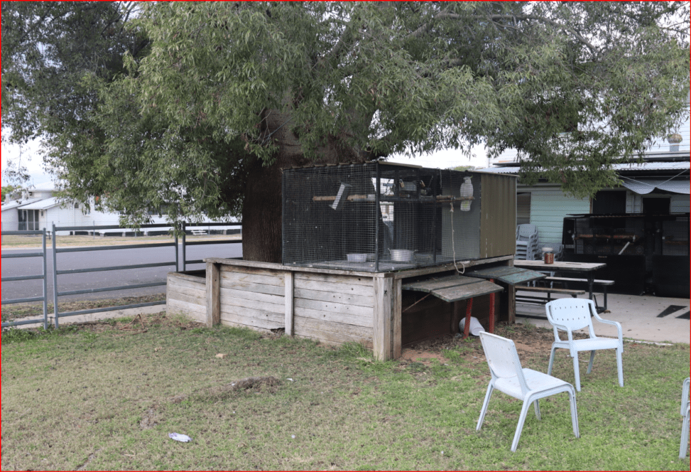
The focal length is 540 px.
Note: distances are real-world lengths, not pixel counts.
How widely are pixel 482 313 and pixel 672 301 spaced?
5.27 meters

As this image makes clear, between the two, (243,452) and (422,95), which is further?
(422,95)

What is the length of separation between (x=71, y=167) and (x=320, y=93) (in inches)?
183

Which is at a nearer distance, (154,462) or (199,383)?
(154,462)

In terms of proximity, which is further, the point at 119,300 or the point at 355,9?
the point at 119,300

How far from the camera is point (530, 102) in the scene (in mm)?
8367

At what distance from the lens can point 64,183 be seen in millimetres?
10055

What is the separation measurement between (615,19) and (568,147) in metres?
2.15

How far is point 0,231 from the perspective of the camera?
7.18 meters

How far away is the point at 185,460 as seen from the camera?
3871mm

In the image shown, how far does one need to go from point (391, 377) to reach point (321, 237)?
2144 millimetres

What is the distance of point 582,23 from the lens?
8.80m

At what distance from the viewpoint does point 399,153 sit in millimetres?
9203

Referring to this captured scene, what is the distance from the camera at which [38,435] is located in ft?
14.2

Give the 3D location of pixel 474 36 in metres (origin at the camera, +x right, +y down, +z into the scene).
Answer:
(2.03, -3.15, 8.48)

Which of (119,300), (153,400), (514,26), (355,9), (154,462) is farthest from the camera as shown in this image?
(119,300)

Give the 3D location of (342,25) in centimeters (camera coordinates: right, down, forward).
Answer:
(-4, -276, 706)

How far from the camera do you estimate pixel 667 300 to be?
1130 cm

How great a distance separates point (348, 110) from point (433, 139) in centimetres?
128

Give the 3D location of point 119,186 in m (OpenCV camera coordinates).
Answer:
(-3.48, -0.77, 8.28)

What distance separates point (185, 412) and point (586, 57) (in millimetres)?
8216

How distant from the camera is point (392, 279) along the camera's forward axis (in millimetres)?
6488

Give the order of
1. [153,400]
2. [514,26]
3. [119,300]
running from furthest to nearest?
[119,300], [514,26], [153,400]
